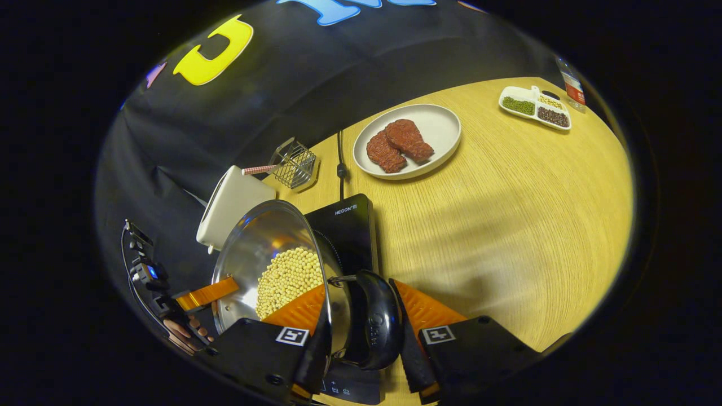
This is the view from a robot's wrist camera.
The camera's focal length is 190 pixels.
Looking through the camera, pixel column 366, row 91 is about 396 mm away.
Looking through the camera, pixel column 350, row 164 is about 371 mm away.
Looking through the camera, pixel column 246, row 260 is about 233 mm away.
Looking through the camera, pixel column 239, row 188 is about 372 mm away.
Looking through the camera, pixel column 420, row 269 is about 195 mm away.
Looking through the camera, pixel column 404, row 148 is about 276 mm away.
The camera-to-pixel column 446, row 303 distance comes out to 156 mm.
